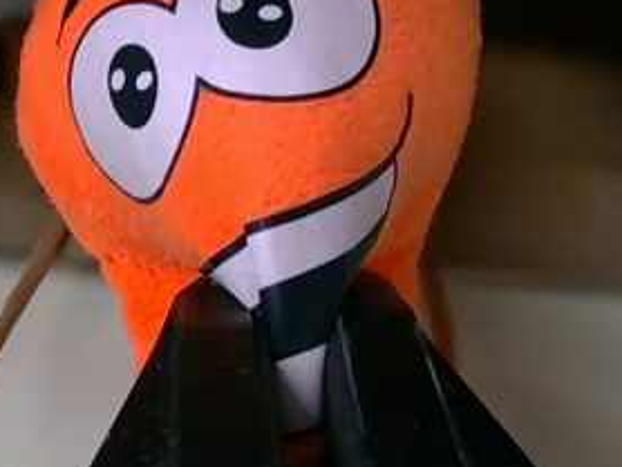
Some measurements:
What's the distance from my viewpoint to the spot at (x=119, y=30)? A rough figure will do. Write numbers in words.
Four inches
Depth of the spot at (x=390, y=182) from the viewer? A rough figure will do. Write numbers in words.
Three inches
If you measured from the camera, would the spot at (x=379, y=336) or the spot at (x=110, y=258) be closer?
The spot at (x=379, y=336)
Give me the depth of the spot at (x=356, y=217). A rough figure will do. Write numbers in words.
Three inches
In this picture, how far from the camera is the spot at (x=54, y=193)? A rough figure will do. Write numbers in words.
Four inches
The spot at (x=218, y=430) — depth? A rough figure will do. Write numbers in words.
Three inches
